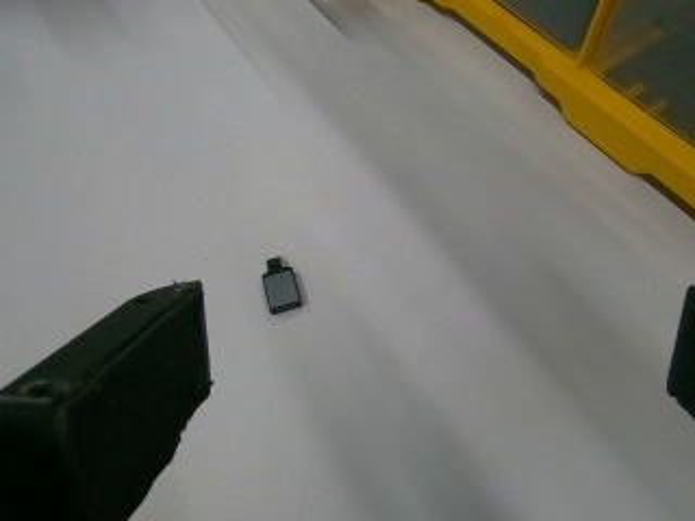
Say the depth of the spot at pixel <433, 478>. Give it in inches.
6.9 inches
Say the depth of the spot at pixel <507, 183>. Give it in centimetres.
24.1 centimetres
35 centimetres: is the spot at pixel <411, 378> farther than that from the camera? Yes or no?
no
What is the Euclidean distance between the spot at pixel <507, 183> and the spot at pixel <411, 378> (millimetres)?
116 millimetres
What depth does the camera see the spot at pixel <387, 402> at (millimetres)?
191 millimetres
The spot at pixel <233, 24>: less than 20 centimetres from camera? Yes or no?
no
